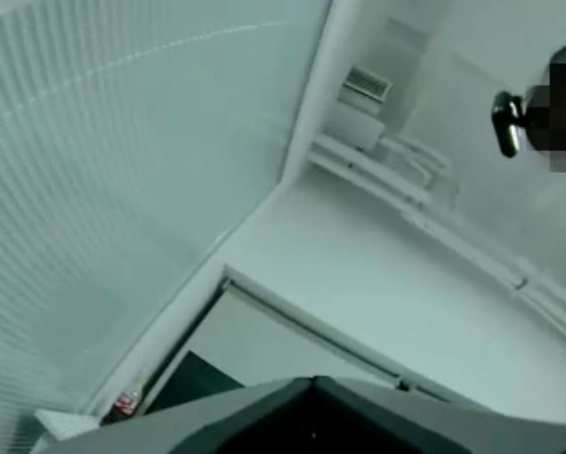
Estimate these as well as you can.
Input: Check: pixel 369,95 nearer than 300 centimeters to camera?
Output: yes
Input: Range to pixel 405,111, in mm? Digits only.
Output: 2237
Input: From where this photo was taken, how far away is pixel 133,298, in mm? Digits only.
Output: 923
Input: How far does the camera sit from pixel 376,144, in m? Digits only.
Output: 2.180
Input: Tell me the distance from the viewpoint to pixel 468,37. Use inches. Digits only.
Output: 65.6
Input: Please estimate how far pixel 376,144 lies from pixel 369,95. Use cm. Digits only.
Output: 47.4
